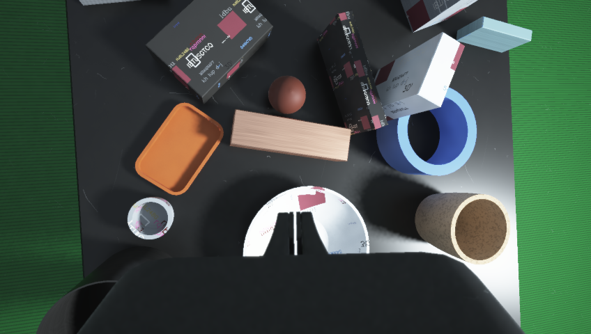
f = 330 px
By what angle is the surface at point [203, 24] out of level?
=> Around 0°.
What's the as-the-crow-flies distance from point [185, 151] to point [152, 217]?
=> Around 3 in.
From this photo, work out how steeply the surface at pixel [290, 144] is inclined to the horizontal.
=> Around 0°.
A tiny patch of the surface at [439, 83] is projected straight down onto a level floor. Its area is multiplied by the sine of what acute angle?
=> Around 90°.
